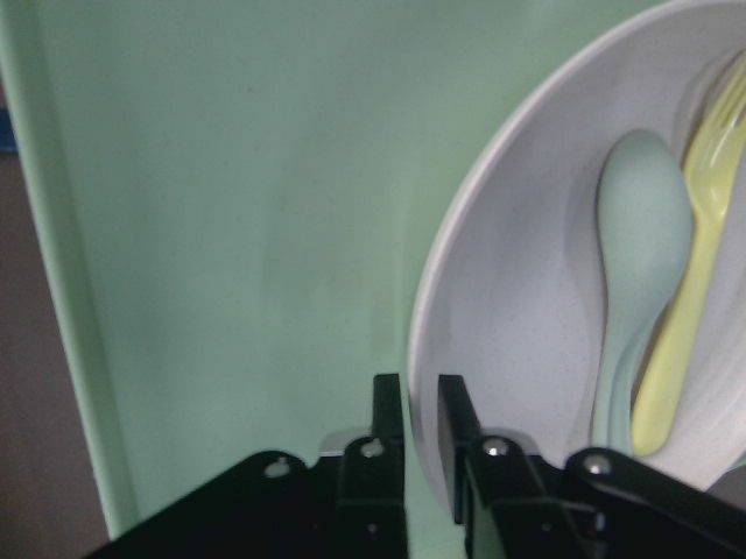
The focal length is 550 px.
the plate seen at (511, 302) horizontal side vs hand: right
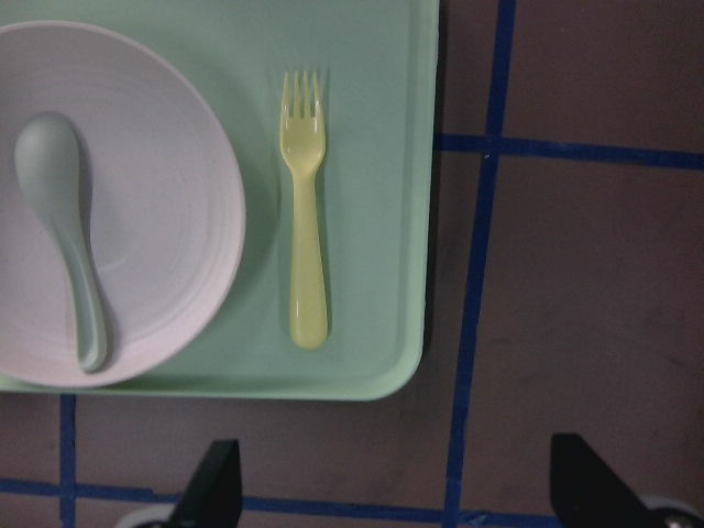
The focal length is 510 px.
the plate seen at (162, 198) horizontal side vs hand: left
